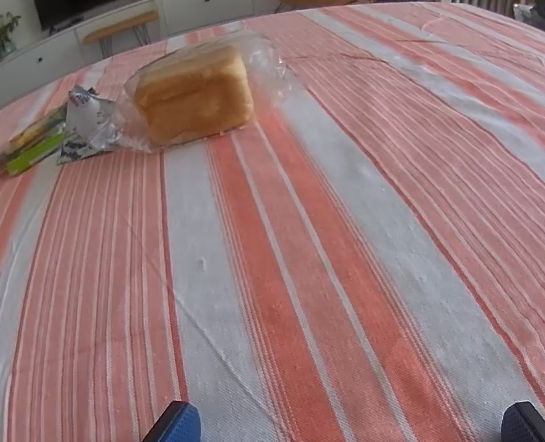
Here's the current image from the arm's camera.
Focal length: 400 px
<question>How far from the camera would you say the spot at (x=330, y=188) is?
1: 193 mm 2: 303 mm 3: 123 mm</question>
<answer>1</answer>
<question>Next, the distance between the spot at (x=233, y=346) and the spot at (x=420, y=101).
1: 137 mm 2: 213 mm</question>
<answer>2</answer>
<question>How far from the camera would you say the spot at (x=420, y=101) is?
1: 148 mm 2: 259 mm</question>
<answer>2</answer>
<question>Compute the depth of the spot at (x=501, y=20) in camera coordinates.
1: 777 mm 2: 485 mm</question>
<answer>2</answer>
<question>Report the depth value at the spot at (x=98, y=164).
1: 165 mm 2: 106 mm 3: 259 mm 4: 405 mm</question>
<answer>3</answer>
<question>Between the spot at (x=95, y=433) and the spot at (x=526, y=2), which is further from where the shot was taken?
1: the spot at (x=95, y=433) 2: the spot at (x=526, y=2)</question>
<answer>2</answer>
